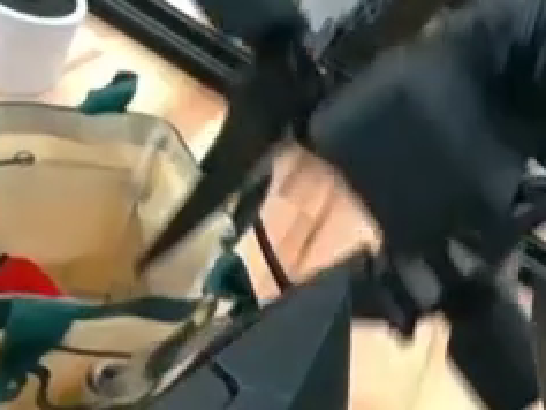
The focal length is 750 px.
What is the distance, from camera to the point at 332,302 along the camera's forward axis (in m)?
0.095

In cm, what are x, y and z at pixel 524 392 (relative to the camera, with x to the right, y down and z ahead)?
(8.2, 6.2, 23.8)

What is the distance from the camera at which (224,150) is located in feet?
0.858

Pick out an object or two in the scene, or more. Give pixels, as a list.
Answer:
- bag (3, 293)

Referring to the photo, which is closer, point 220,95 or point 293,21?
point 293,21

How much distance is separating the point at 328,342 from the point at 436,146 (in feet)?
0.391

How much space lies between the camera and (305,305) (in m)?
0.092

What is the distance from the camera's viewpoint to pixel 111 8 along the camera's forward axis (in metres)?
0.760

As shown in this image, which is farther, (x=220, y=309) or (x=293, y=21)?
(x=220, y=309)

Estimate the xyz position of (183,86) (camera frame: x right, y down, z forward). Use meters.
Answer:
(-0.084, -0.116, 0.739)

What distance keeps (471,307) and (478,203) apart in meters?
0.054

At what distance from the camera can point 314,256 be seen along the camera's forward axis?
0.644m

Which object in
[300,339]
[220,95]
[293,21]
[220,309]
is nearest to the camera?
[300,339]

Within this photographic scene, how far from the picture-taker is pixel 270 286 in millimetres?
595

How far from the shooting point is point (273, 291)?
59.2 centimetres

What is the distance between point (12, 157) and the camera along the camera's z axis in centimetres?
41.6

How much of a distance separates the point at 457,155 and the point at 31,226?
12.22 inches

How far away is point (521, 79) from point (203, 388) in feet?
0.602
